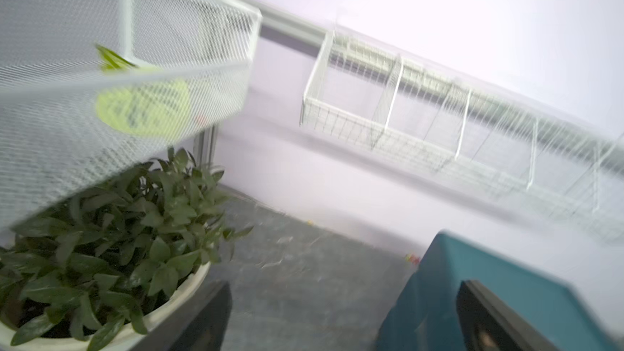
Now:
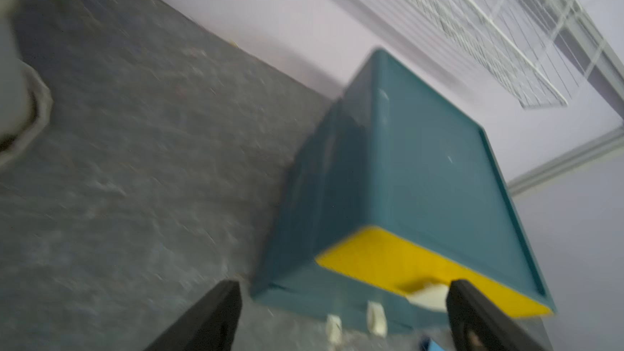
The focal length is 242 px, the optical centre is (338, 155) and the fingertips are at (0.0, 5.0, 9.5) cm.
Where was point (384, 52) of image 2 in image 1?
[447, 236]
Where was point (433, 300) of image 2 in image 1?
out of view
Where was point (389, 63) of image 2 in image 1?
[456, 245]
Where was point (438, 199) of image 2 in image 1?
out of view
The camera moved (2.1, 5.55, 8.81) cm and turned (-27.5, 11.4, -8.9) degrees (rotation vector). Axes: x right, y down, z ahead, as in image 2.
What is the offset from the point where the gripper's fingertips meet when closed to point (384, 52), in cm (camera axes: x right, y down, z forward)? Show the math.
In image 1: (447, 236)
Lens distortion: small, but non-square pixels can throw off triangulation
Depth by eye ≈ 24.8 cm
Right of the camera ≈ 4.6 cm
Down from the camera ≈ -9.9 cm
From the fingertips = (right, down, depth) - fingertips = (4.6, -9.9, 24.8) - (0.0, 5.0, 9.5) = (4.6, -14.9, 15.3) cm
If I closed now, would that point be between the fingertips? no
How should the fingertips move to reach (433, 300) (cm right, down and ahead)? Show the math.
In image 1: out of view, so can't triangulate
Depth by eye ≈ 17.7 cm
Right of the camera ≈ 6.9 cm
Down from the camera ≈ 9.9 cm
From the fingertips = (right, down, depth) - fingertips = (6.9, 9.9, 17.7) - (0.0, 5.0, 9.5) = (6.9, 4.9, 8.2) cm
If I closed now, would that point be between the fingertips? no
